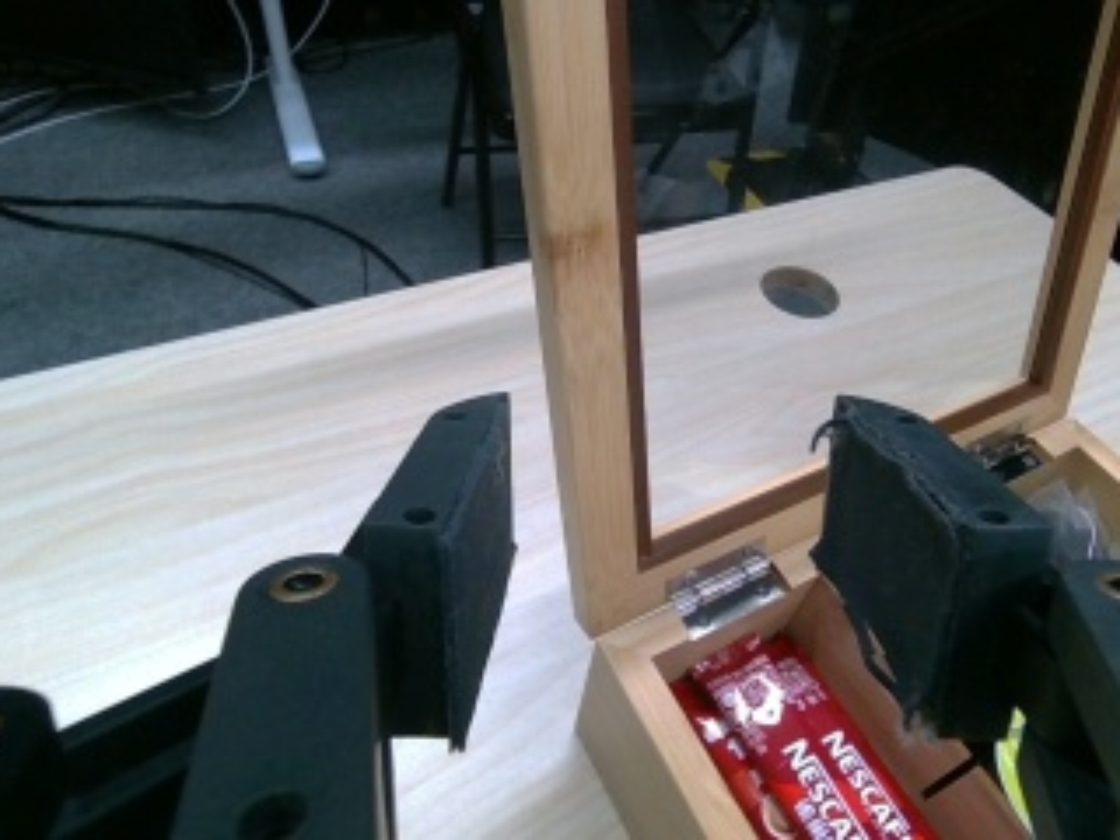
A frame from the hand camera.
[request] Which side of the hinge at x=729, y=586 is the lid not on, right or left? Return JSON.
[reply] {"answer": "left"}
[request] Placing cropped thumbnails of the lid and the hinge side by side in their original left-to-right order, which would be at the right end, the lid or the hinge? Return JSON.
[reply] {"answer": "the lid"}
